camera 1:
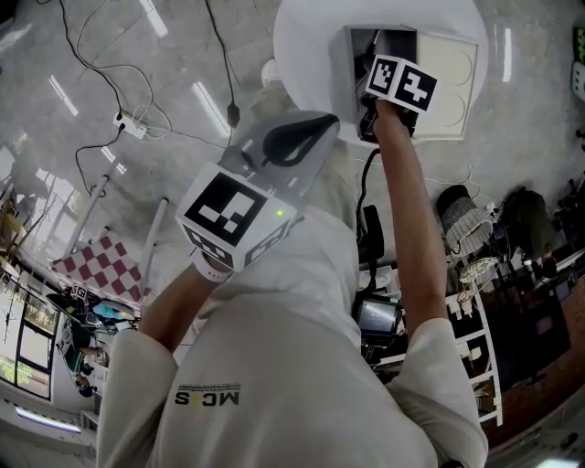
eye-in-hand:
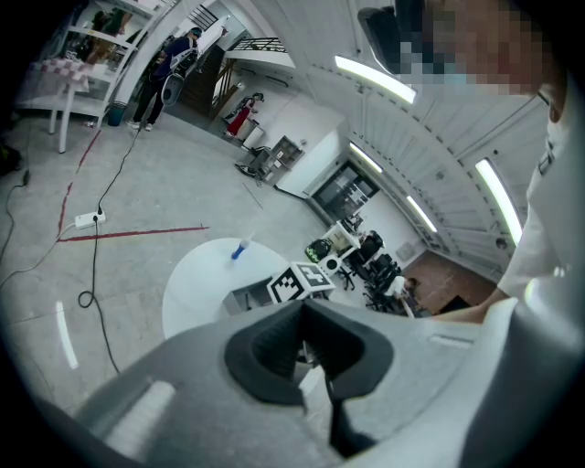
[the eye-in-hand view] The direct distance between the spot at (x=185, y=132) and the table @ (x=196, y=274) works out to 323 cm.
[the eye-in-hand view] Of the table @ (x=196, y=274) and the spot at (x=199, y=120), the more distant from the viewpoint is the spot at (x=199, y=120).
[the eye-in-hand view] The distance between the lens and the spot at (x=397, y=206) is 424 cm.
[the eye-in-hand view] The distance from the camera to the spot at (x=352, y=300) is 278 cm.
